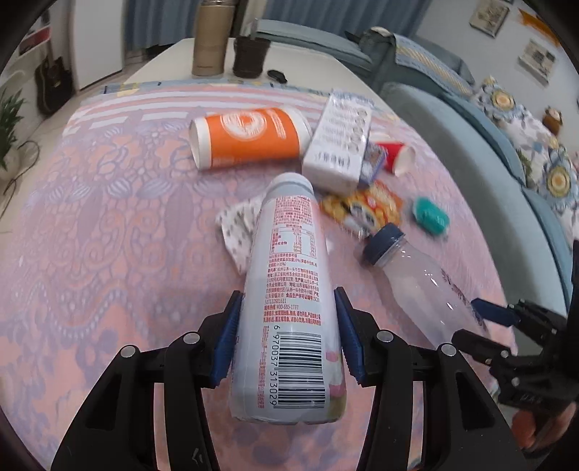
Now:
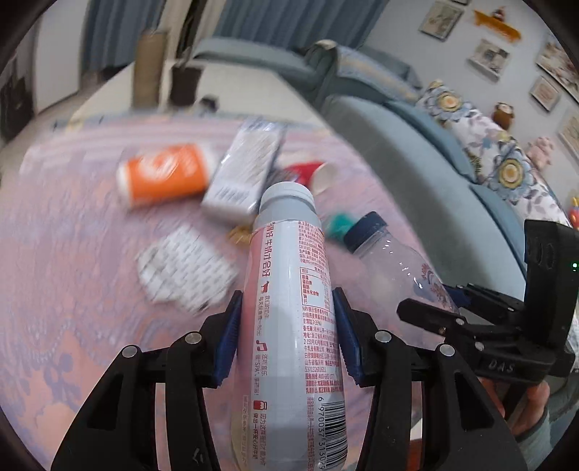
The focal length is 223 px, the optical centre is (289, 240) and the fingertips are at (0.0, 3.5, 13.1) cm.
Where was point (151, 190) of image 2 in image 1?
[235, 149]
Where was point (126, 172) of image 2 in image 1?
[204, 128]
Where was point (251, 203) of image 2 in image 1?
[354, 172]
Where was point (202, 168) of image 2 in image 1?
[294, 131]
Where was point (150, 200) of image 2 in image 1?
[231, 160]
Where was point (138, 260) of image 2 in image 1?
[216, 223]
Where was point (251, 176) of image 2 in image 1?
[350, 144]
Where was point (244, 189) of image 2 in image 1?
[344, 157]
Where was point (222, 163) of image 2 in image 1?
[316, 128]
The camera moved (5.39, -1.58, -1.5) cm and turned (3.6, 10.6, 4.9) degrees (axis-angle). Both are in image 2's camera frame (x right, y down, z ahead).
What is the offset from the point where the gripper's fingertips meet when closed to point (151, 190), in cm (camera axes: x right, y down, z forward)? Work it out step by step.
In image 1: (235, 149)
Lens distortion: too large to triangulate
Estimated depth ≈ 19.9 cm
Right of the camera ≈ -14.6 cm
Down from the camera ≈ -5.2 cm
From the fingertips = (right, down, depth) − fingertips = (-14.6, -5.2, 19.9) − (0.0, 3.5, 13.1) = (-14.6, -8.7, 6.8) cm
Is that point where the fingertips would close? no
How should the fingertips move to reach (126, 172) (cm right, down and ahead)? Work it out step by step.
In image 1: (204, 128)
Lens distortion: large, but it has little effect on this depth
With the camera's turn undone = (204, 128) rotated by (-3.6, -10.6, -4.9) degrees = (146, 145)
Shift in y = 145 − 172 = -27 px
Pixels from centre = 145 − 240 = -95 px
Depth = (focal length × move down − pixels from centre × move ahead) ÷ shift = (223 × (-1.58) − (-95) × (-1.5)) ÷ (-27) = (-352.34 − 142.5) ÷ (-27) = -494.84 ÷ (-27) = 18.3 cm
Right of the camera ≈ -17.5 cm
Down from the camera ≈ -7.2 cm
From the fingertips = (right, down, depth) − fingertips = (-17.5, -7.2, 18.3) − (0.0, 3.5, 13.1) = (-17.5, -10.7, 5.2) cm
Is that point where the fingertips would close? no
